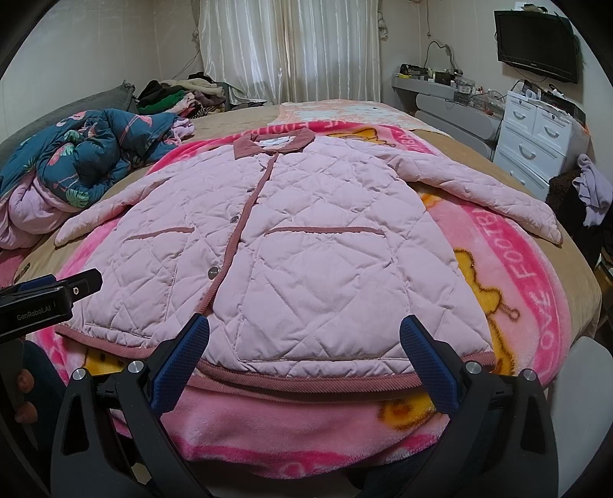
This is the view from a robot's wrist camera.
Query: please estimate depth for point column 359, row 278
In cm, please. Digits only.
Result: 21
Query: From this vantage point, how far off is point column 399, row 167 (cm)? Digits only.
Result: 40
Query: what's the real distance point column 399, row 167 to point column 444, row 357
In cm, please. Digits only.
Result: 41
